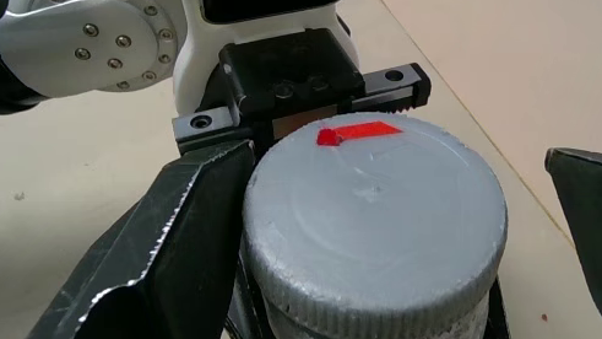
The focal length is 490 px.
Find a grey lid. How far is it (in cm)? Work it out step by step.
Position in the image: (375, 235)
Edges: (245, 227), (505, 227)
Apparent span = 505 - 245 = 260 px
Real span: about 4.4 cm
Depth = focal length * real span / apparent span = 490 * 4.4 / 260 = 8.3 cm
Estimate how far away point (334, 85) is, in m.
0.14
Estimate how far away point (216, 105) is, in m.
0.15
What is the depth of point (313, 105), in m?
0.13
